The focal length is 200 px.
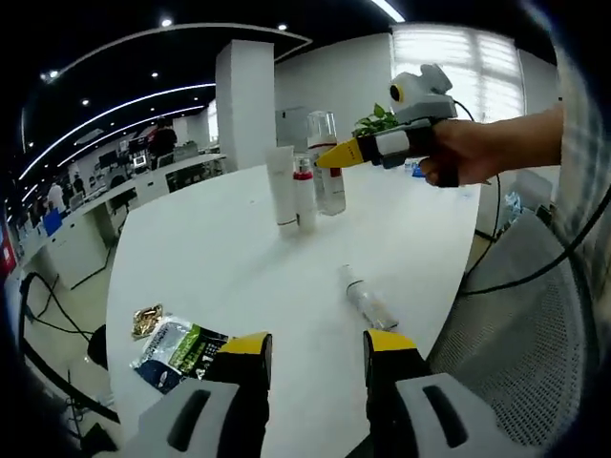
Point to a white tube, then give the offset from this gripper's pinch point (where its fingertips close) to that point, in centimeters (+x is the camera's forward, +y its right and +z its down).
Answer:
(282, 191), offset (24.5, -5.9, -14.5)

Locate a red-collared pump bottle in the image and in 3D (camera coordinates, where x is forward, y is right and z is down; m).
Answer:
(304, 196), at (0.392, -0.021, -0.089)

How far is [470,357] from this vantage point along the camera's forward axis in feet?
0.515

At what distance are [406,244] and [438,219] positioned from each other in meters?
0.196

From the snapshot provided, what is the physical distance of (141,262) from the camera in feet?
1.136

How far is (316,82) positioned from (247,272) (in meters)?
3.356

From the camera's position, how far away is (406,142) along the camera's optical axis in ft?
0.542

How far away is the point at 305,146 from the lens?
316.6cm

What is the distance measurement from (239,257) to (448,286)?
37.9 centimetres

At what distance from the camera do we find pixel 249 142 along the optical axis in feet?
8.089

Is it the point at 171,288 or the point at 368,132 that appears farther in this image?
the point at 368,132

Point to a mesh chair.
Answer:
(506, 315)

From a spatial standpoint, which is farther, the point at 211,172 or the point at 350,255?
the point at 211,172

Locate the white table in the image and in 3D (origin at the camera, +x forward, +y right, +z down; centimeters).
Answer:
[220, 258], at (36.3, -18.5, 3.3)

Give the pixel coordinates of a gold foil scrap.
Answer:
(146, 320)

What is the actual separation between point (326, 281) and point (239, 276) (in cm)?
14.5

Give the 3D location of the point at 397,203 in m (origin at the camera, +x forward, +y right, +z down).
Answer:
(0.580, 0.256, -0.116)

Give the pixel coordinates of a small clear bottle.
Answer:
(368, 298)

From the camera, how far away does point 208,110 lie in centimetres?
421.8

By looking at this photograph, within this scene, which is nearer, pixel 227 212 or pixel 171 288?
pixel 171 288

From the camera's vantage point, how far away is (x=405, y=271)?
0.317m

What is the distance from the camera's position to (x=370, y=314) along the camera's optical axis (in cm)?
22.8

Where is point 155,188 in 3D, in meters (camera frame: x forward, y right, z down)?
(1.591, -1.697, -0.562)
